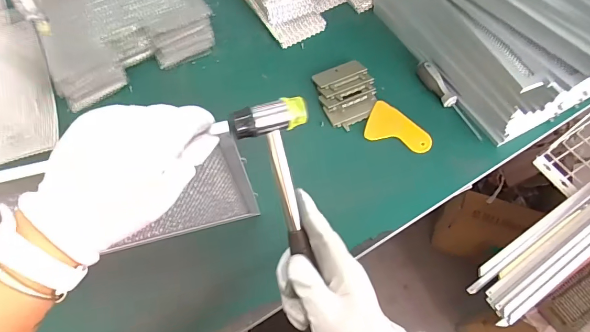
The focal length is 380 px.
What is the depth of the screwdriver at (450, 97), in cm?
59.2
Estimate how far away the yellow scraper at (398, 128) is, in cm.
59.0
